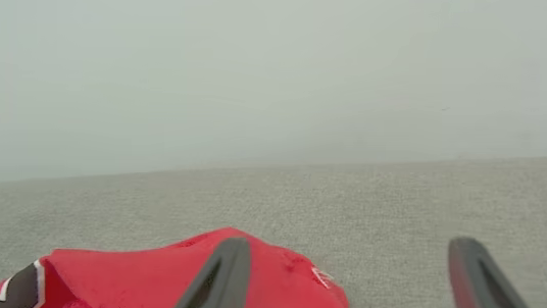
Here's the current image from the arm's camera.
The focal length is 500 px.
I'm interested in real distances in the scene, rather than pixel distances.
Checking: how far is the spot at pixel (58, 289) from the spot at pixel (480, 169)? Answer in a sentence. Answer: The spot at pixel (58, 289) and the spot at pixel (480, 169) are 32.8 cm apart.
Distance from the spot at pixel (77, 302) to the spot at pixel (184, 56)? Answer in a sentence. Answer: Measured in 3D, the distance from the spot at pixel (184, 56) to the spot at pixel (77, 302) is 44.6 cm.
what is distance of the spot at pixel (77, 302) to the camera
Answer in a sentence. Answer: The distance from the camera to the spot at pixel (77, 302) is 25.1 cm.
